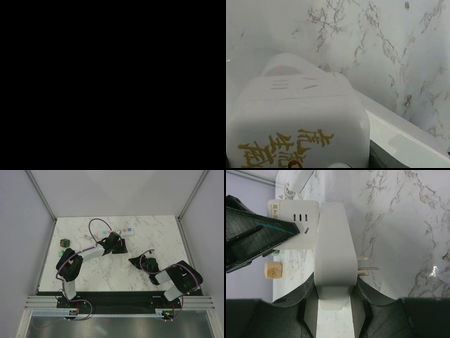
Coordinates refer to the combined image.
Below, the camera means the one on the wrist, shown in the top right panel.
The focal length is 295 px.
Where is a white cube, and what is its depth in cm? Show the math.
Position in the image: (296, 147)
Edge pixels: (227, 155), (368, 148)
Apparent size = sqrt((368 - 227)**2 + (155 - 148)**2) = 141 px
True size ~ 5.4 cm
Depth = focal length * true size / apparent size = 295 * 5.4 / 141 = 11.3 cm
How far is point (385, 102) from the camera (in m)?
0.26
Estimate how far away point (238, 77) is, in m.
0.19
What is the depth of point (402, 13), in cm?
24.7
